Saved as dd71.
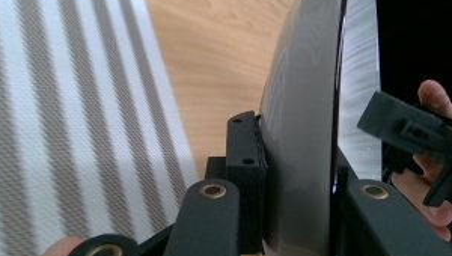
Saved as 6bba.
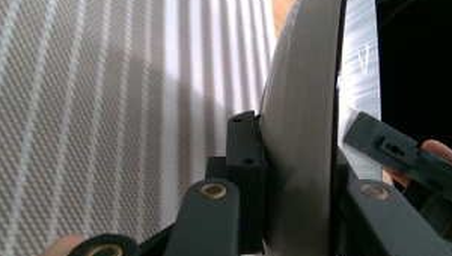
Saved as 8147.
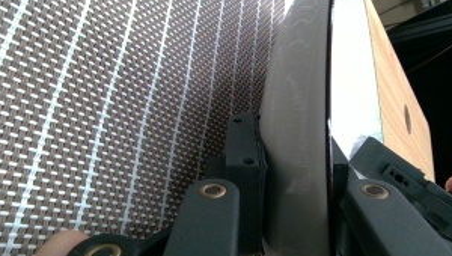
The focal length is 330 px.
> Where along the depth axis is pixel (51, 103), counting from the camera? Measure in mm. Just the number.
79
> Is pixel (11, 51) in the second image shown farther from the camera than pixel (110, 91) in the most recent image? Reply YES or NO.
YES
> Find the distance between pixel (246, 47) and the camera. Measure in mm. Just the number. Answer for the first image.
368
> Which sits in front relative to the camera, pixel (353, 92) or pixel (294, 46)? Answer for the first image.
pixel (294, 46)
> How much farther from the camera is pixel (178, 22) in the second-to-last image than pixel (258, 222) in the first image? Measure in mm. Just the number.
125
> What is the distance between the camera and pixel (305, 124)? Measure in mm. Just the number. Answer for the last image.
77
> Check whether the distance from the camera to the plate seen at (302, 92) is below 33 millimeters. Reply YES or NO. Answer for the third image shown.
NO
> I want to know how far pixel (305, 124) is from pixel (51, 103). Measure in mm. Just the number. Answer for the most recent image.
60
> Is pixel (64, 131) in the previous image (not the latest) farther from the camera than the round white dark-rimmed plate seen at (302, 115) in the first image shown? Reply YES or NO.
YES
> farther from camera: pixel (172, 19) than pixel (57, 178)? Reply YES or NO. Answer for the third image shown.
YES
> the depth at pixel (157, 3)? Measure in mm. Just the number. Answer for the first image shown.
265
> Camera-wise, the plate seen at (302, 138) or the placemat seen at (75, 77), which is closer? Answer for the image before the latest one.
plate
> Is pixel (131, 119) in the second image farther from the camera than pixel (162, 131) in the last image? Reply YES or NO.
YES
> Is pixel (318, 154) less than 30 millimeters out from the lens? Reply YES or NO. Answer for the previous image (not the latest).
NO
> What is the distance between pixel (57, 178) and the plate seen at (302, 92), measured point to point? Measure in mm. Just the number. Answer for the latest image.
61
